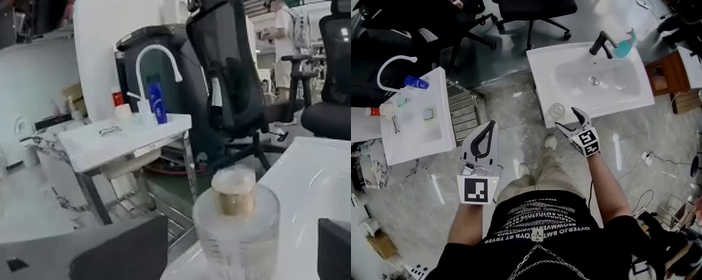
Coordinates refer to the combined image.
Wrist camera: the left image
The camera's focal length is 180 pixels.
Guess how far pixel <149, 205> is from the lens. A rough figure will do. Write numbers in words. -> one hundred twenty-eight centimetres
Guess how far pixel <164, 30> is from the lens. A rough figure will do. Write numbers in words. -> one hundred eight centimetres
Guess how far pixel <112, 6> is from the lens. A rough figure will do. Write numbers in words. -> one hundred ninety-three centimetres
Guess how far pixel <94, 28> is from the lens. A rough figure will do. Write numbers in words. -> one hundred twenty-four centimetres
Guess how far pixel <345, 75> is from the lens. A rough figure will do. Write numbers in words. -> sixty-seven centimetres
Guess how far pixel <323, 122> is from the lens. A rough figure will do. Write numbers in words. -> fifty-four centimetres
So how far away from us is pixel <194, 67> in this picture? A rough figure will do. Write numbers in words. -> one hundred twenty-three centimetres
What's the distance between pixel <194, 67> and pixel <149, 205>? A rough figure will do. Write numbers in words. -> one hundred two centimetres
